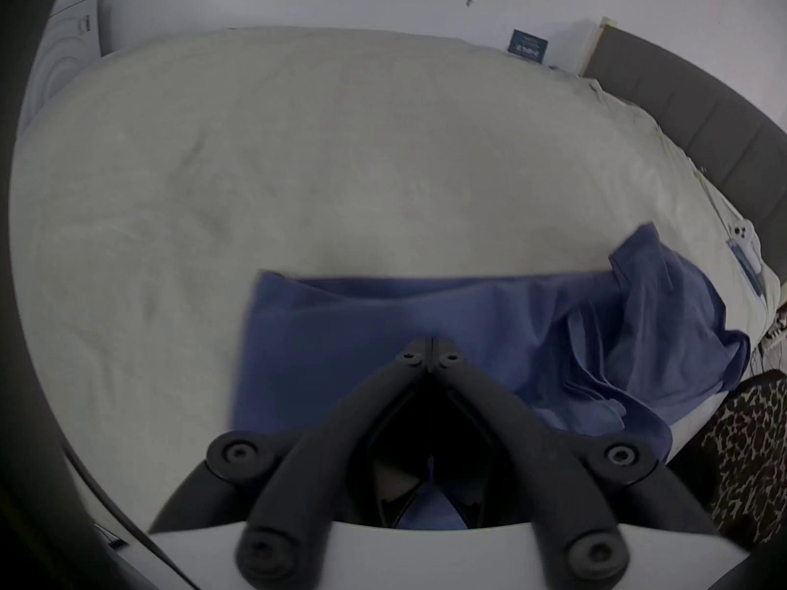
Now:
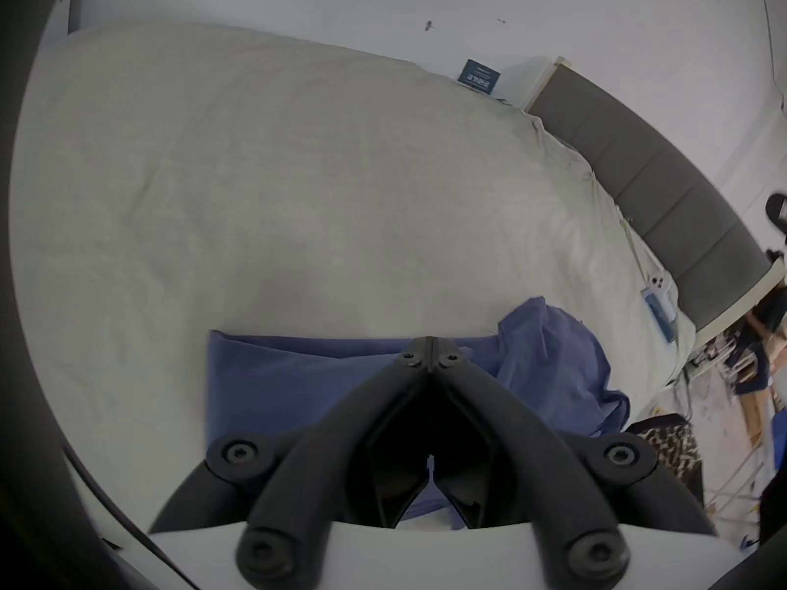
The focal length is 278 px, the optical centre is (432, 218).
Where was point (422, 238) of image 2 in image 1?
[506, 176]
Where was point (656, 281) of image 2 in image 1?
[738, 231]
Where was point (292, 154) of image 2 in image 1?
[354, 107]
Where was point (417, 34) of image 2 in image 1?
[457, 11]
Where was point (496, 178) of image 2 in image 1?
[568, 128]
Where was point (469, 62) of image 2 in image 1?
[515, 32]
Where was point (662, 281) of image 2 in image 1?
[744, 230]
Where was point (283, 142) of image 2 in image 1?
[343, 99]
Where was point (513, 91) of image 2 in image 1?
[563, 57]
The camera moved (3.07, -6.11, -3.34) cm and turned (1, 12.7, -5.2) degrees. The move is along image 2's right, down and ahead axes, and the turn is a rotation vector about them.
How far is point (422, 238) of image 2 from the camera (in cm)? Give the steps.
Same point in image 1: (506, 176)
Lens distortion: small
Corrected for the turn = (506, 176) rotated by (-1, -12.7, 5.2) degrees = (446, 186)
Parallax in y = 186 - 238 = -52 px
Pixels from centre = 186 - 218 = -32 px
Depth = (focal length * move down - pixels from centre * move ahead) / parallax = (278 * (-6.11) - (-32) * (-3.34)) / (-52) = (-1698.58 - 106.88) / (-52) = -1805.46 / (-52) = 34.7 cm
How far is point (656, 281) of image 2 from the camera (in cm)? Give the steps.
Same point in image 1: (738, 231)
Lens distortion: too large to triangulate
Estimated depth ~ 55.9 cm
